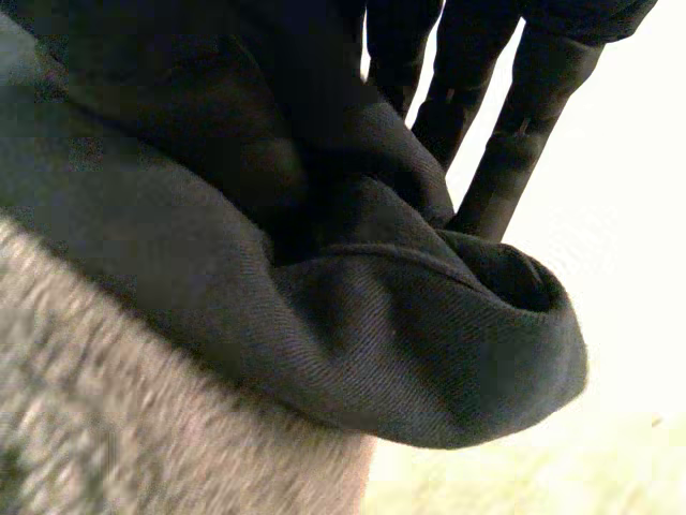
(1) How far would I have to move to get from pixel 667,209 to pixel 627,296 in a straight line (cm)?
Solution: 12.4 cm.
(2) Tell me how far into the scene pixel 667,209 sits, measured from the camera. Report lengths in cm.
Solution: 55.0 cm.
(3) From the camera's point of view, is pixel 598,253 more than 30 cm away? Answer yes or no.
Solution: Yes.
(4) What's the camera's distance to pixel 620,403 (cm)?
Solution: 59.1 cm.
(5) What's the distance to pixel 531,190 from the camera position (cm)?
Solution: 54.9 cm.
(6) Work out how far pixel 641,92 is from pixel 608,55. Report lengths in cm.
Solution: 6.4 cm.
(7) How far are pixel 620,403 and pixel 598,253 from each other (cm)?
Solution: 22.0 cm.
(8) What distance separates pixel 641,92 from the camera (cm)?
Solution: 52.9 cm.
